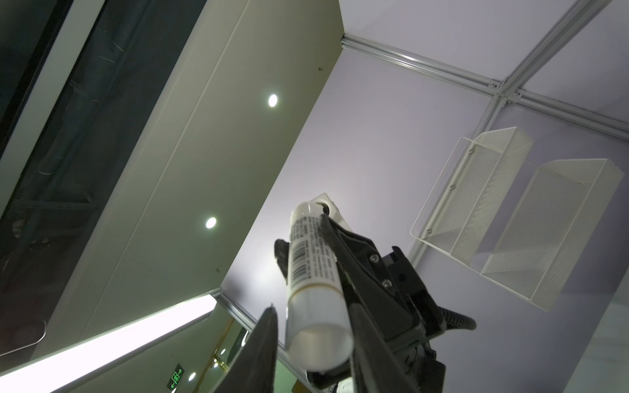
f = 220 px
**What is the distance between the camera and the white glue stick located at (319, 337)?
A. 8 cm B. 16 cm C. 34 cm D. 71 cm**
A. 8 cm

